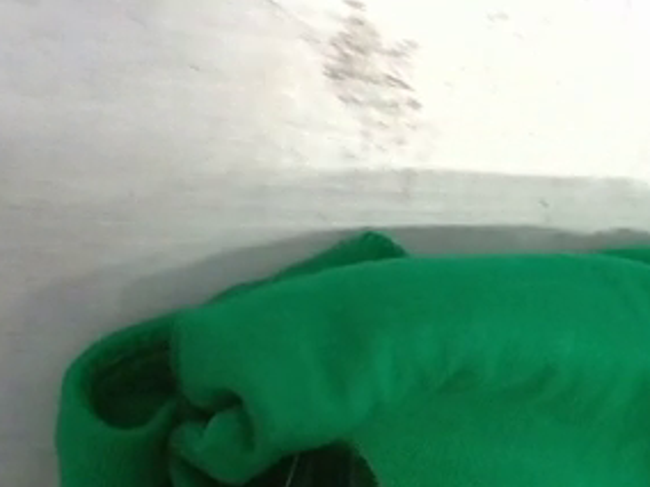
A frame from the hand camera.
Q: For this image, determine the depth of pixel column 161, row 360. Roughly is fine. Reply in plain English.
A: Somewhere near 13 cm.
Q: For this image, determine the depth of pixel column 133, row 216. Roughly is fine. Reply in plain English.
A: Somewhere near 13 cm.
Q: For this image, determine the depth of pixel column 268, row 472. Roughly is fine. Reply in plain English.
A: Somewhere near 13 cm.
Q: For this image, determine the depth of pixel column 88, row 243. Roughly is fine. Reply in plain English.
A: Somewhere near 12 cm.
